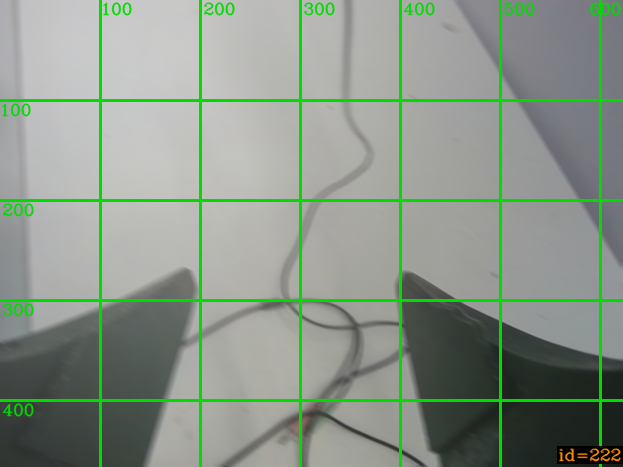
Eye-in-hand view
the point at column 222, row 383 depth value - 333 millimeters
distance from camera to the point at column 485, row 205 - 511 millimeters
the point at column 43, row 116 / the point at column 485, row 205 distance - 536 millimeters
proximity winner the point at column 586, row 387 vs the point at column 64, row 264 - The point at column 586, row 387
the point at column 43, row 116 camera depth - 396 millimeters
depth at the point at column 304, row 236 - 418 millimeters
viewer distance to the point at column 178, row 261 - 369 millimeters
